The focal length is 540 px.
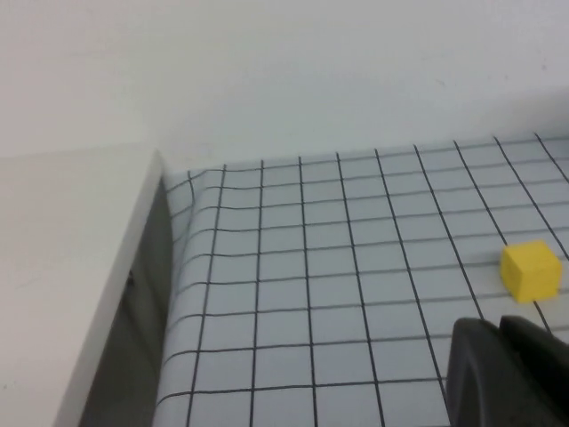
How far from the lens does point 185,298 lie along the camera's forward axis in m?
0.56

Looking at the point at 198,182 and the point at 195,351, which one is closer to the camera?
the point at 195,351

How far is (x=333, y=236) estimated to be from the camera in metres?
0.61

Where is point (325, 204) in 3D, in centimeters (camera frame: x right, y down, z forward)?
(4.8, -1.9, 66.5)

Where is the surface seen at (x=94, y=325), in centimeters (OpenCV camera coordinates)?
(-17.2, 9.5, 48.8)

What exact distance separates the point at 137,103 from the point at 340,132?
0.27 m

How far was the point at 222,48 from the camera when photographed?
660 millimetres

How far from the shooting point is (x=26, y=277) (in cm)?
54.4

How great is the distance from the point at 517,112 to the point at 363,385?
18.01 inches

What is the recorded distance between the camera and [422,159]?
28.53 inches

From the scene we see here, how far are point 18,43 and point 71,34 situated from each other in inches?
2.66

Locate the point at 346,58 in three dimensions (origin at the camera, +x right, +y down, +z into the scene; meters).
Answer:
(0.073, -0.199, 0.670)

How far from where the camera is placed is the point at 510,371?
91 millimetres

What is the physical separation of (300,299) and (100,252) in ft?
0.71

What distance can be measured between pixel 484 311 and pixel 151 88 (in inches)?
18.74

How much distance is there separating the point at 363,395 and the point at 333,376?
3.0 cm

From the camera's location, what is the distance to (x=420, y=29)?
648 mm

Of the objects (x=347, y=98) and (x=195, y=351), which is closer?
(x=195, y=351)

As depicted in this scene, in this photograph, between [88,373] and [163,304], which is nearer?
[88,373]

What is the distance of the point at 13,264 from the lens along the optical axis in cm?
56.2

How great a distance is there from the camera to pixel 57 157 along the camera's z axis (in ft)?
2.46
